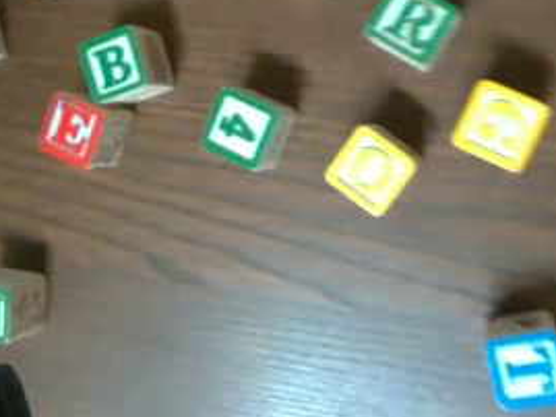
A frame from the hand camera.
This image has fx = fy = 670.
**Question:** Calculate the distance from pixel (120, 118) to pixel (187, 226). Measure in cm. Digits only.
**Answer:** 6

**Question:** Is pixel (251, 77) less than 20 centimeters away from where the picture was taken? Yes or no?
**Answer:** No

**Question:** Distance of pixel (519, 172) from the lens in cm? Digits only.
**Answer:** 30

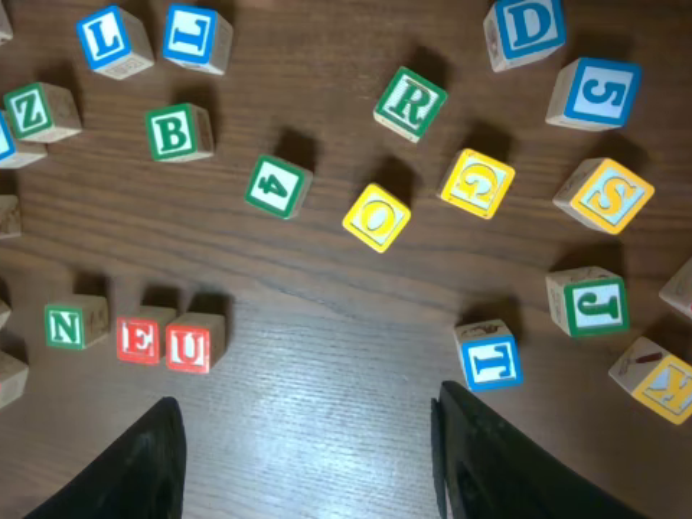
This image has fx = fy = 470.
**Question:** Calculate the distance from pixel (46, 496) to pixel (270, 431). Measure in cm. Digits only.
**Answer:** 21

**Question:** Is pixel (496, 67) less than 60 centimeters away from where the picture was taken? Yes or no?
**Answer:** Yes

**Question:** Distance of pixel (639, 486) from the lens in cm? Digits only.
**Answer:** 31

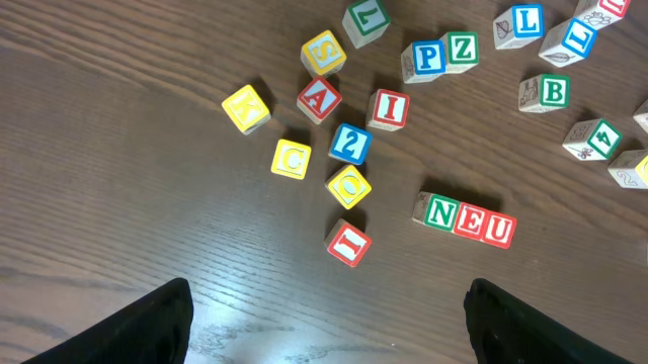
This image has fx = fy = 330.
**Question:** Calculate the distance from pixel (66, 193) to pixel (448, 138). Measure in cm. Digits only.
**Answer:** 36

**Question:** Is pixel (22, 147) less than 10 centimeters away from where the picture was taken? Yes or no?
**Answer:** No

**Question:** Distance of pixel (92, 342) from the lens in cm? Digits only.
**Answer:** 6

